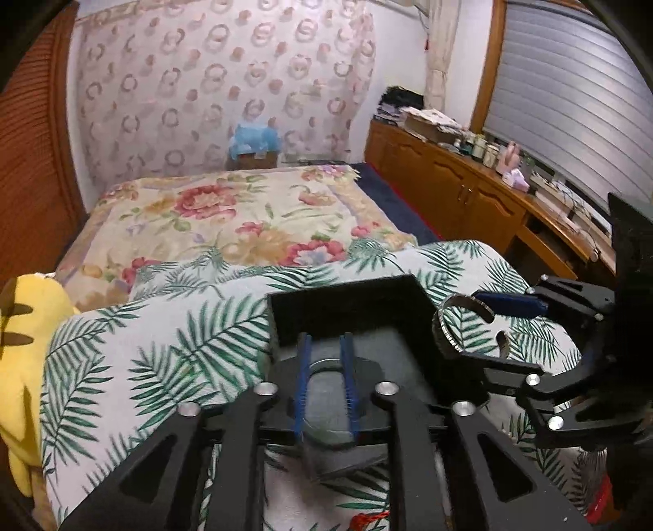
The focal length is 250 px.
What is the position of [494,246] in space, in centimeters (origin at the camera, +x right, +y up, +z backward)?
(91.3, 17.3, -114.2)

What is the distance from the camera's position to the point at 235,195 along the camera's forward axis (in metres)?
0.956

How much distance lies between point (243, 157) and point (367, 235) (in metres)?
1.182

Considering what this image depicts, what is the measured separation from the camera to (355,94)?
162.0 centimetres

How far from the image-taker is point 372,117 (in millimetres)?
1857

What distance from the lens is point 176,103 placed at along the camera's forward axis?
1.194 meters

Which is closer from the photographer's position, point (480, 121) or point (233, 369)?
point (233, 369)

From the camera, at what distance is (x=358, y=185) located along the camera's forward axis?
119.1cm

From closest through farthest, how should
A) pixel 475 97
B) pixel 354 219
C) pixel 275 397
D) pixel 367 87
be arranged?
pixel 275 397 → pixel 354 219 → pixel 475 97 → pixel 367 87

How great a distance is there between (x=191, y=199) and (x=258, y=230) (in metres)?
0.396

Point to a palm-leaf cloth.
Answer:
[163, 351]

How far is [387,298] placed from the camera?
0.215 metres

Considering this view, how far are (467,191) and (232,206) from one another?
1244mm

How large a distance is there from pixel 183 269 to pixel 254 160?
4.112 ft

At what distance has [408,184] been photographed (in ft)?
5.461

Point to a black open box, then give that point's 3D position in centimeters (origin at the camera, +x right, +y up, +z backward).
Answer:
[347, 311], at (1.7, -2.7, -20.7)

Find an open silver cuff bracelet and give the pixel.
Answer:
(453,327)

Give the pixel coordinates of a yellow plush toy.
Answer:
(24, 351)

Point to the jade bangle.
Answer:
[326,404]

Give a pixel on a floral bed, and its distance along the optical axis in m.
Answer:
(245, 221), 0.830 m

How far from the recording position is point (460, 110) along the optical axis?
142.9cm

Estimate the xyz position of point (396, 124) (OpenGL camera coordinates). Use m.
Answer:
(0.557, 1.219, -1.670)
